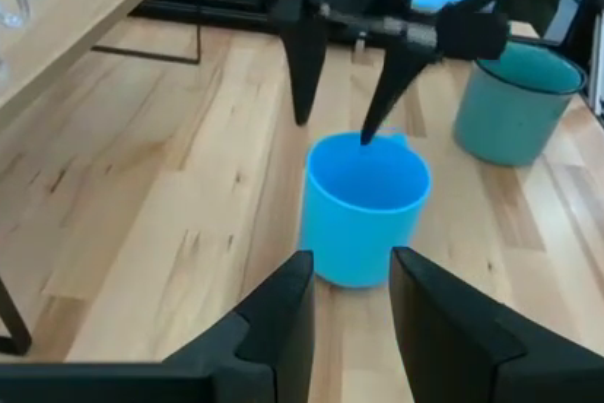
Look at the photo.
Suppose the teal mug at column 514, row 126 got nudged directly toward the blue mug at column 368, row 181. Would it move to the left or right in the image? Answer: left
In pixel coordinates, is x of the teal mug at column 514, row 126 minus x of the blue mug at column 368, row 181 positive or negative? Answer: positive
